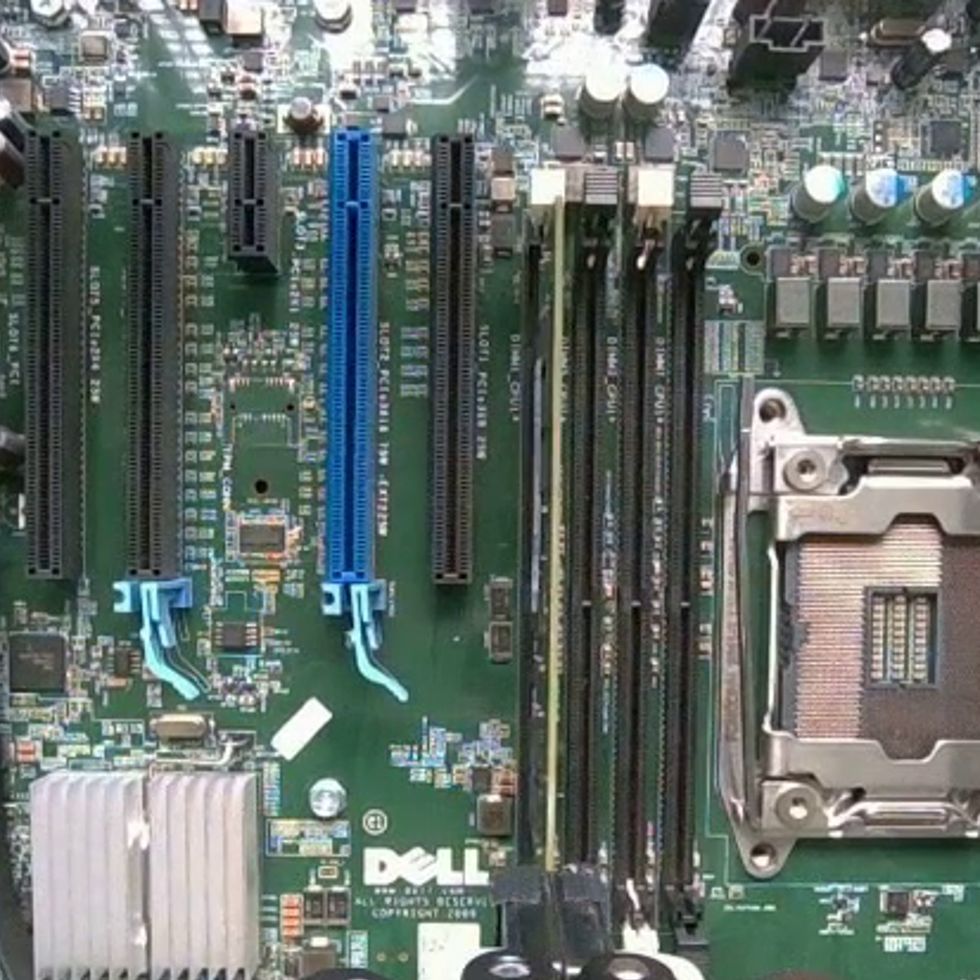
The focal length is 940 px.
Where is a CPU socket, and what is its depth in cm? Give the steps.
Position in the image: (898, 570)
Opposite edges: (900, 440), (900, 838)
Size in the image = 838 - 440 = 398 px
Physical size ≈ 8.4 cm
Distance = focal length * physical size / size in the image = 940 * 8.4 / 398 = 19.8 cm
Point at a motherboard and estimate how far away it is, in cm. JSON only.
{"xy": [544, 409], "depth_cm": 19.6}
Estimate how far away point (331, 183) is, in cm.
18.9
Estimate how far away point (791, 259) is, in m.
0.197
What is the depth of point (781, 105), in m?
0.197
